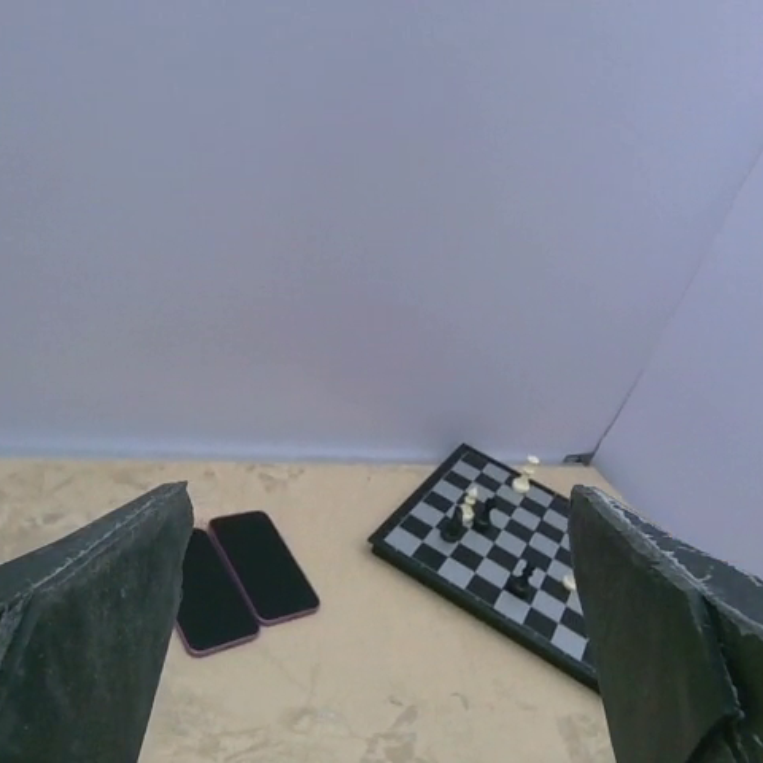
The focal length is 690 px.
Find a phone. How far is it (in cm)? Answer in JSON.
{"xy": [277, 587], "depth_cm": 68.7}
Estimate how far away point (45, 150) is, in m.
0.615
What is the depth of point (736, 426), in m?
0.975
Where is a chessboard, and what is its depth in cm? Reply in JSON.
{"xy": [463, 568], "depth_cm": 79.0}
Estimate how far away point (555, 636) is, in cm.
74.3
